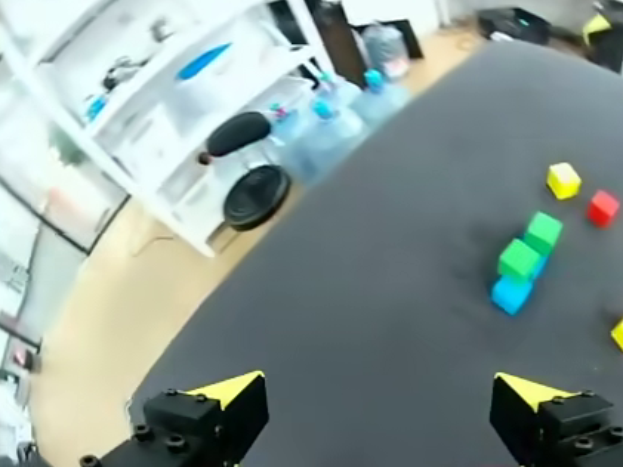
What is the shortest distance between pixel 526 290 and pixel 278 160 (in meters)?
1.35

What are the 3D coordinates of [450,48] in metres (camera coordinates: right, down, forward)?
(0.980, -1.488, 1.938)

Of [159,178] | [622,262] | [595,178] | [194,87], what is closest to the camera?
[622,262]

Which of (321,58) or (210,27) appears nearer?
(210,27)

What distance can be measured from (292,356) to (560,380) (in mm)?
301

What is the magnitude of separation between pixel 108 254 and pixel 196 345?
105.39 inches

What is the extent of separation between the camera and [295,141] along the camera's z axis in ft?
4.44

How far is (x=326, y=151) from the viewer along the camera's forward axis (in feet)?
4.11

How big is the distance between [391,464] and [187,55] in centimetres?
187.7

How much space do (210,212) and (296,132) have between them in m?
0.61

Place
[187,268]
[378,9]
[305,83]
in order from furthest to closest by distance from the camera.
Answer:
[378,9], [187,268], [305,83]

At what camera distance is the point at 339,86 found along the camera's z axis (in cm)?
137.1

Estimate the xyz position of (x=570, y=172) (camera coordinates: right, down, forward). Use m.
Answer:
(0.316, -0.089, 0.286)

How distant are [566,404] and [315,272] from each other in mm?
357

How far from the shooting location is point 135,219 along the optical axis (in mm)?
2521

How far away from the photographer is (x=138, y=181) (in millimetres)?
1269

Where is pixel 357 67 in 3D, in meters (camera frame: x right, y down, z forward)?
(0.237, -1.056, 1.756)

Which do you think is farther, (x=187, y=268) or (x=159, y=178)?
(x=187, y=268)

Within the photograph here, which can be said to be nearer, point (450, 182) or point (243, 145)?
point (450, 182)

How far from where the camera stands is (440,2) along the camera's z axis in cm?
202.1

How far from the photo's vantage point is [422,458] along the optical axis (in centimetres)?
22.8

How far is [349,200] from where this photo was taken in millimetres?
449

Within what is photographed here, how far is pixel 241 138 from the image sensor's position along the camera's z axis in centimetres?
117.9
